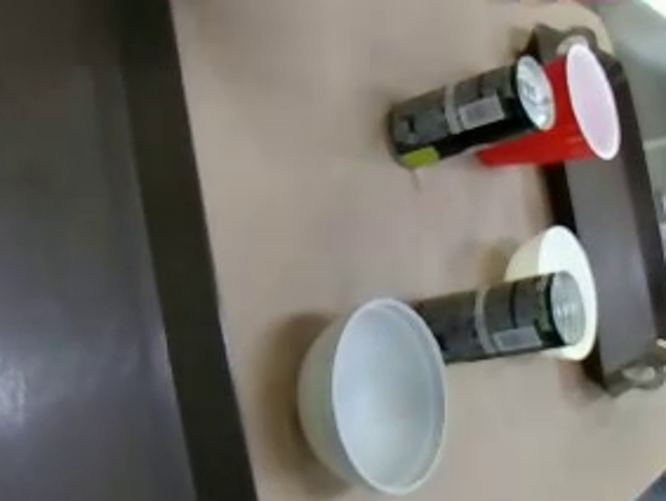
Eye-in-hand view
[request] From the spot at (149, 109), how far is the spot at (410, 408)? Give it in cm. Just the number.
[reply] 23.7
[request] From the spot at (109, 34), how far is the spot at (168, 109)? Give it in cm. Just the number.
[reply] 5.3
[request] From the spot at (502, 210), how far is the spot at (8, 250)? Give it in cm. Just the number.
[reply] 46.0
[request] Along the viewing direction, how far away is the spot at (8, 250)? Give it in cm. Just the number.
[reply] 35.8
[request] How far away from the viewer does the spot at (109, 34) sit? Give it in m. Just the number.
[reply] 0.424
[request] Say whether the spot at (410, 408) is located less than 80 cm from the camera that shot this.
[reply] Yes
